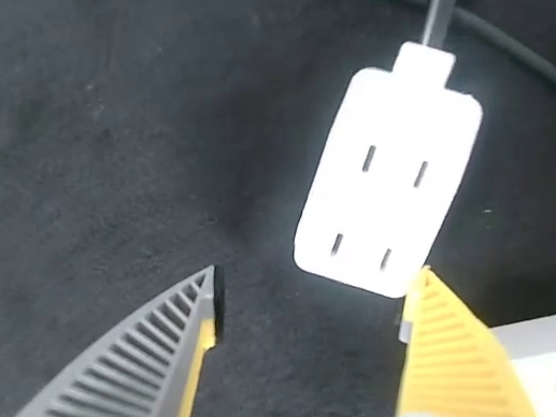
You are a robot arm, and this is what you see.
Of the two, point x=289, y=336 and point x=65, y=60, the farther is point x=289, y=336.
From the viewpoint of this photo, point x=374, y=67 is 12.3 centimeters away.
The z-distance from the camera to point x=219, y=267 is 13.7 centimeters.
